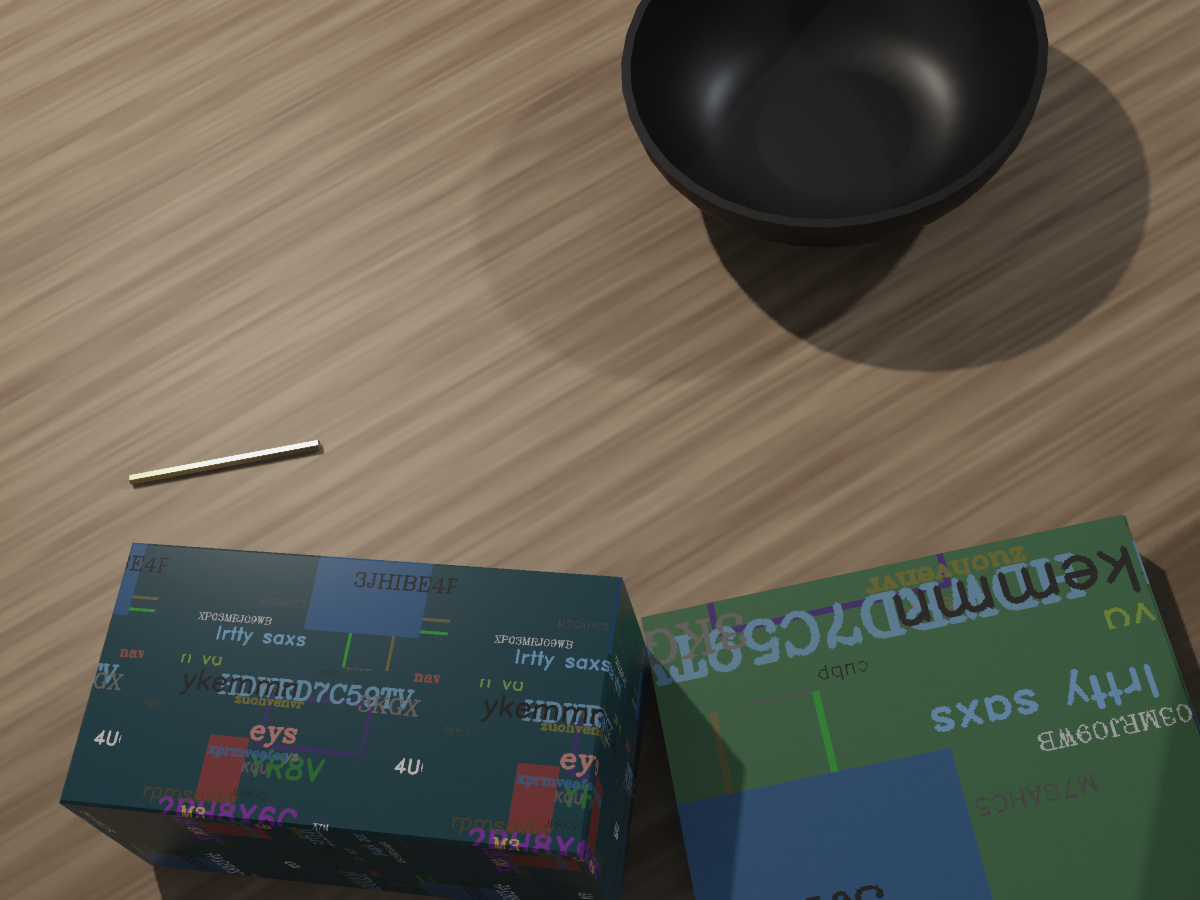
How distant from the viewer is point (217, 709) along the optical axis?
45.1 cm

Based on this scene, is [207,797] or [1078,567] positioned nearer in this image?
[207,797]

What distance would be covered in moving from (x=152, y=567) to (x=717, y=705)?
0.159m

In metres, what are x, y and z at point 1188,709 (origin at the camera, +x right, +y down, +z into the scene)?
(0.156, 0.069, 0.462)

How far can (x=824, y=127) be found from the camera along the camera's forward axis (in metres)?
0.583

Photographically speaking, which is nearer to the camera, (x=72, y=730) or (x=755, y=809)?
(x=755, y=809)

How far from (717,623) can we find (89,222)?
279 mm

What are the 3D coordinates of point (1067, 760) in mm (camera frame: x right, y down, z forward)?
(124, 82, 460)

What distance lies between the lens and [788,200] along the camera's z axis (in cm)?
57.1

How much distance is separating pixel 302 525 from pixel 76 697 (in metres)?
0.086

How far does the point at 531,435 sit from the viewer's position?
0.550m

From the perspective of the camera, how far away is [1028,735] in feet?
1.526

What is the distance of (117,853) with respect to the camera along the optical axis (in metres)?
0.506

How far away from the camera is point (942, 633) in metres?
0.482

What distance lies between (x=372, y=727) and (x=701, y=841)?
0.310 ft

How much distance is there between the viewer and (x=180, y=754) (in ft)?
1.464

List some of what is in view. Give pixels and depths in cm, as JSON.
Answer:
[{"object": "box", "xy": [367, 723], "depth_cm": 44.3}]

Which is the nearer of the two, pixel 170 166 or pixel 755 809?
pixel 755 809
